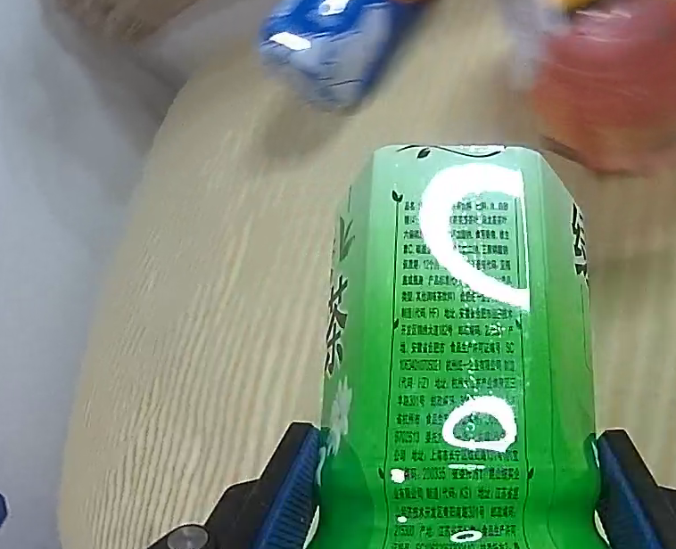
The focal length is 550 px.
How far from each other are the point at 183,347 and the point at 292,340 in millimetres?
95

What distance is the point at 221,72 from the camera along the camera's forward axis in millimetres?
440

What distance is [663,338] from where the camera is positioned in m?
0.139

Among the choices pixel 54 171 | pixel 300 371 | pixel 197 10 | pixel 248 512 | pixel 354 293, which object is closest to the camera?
pixel 248 512

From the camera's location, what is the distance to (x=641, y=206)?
15.9 centimetres

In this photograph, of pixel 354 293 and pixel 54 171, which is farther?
pixel 54 171

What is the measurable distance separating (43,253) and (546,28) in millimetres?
478

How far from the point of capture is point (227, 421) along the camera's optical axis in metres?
0.261

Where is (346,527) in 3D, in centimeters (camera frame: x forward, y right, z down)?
(8.8, 0.0, 4.4)

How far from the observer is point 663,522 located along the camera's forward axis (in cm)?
6.6

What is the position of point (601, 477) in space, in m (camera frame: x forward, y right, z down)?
(0.088, 0.047, 0.038)

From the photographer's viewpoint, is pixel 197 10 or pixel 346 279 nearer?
pixel 346 279

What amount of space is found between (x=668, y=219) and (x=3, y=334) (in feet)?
1.660

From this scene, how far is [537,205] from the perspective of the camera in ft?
0.336

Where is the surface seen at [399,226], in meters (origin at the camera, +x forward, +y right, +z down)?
(0.106, 0.012, -0.009)

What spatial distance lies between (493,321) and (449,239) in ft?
0.060

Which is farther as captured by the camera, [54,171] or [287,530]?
[54,171]

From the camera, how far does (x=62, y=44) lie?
45.6 cm

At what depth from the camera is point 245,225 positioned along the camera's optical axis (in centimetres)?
31.3

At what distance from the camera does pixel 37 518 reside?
438 mm

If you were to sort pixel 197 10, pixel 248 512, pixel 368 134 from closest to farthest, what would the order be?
pixel 248 512, pixel 368 134, pixel 197 10

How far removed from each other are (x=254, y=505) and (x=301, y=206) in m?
0.211

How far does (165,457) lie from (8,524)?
290mm
